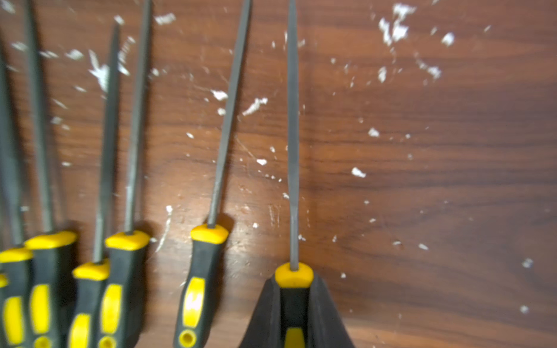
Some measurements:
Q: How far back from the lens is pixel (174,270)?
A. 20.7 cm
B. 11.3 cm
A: B
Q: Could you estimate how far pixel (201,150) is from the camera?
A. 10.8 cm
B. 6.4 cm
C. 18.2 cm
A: A
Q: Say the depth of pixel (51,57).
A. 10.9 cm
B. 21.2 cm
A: A
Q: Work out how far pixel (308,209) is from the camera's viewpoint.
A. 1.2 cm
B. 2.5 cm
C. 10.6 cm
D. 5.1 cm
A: C
